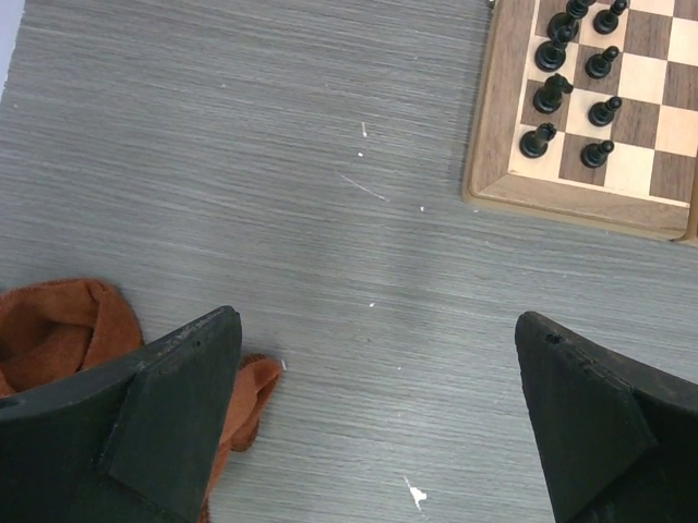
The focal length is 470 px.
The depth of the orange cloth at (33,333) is 0.285 metres.
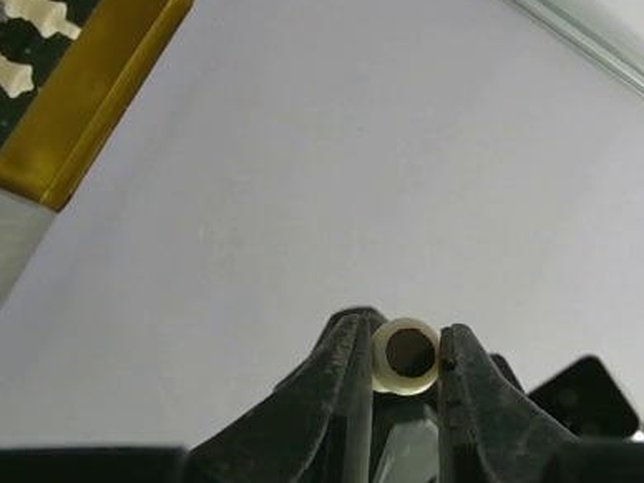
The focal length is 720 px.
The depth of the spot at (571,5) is 0.778 metres.
